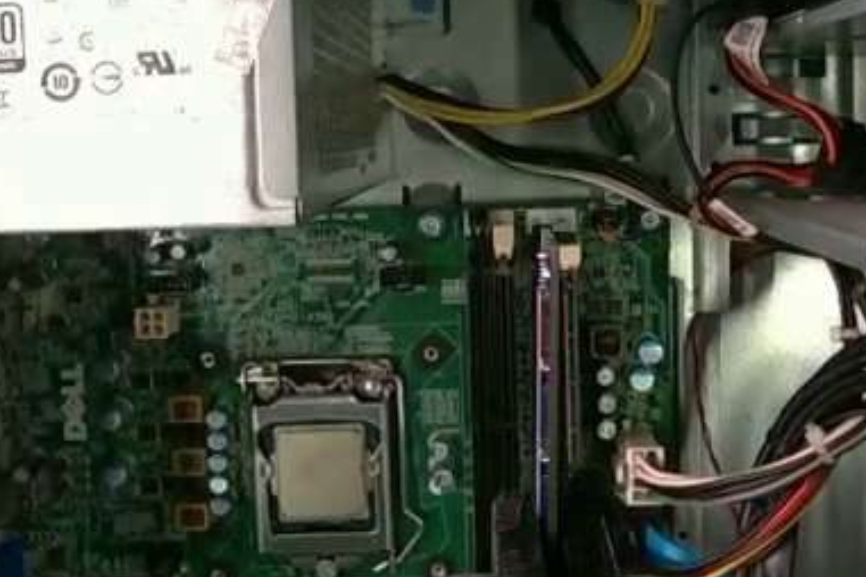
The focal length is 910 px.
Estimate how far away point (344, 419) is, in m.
0.30
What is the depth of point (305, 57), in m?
0.17
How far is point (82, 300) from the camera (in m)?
0.30
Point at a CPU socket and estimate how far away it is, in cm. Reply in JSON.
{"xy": [326, 416], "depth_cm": 29.6}
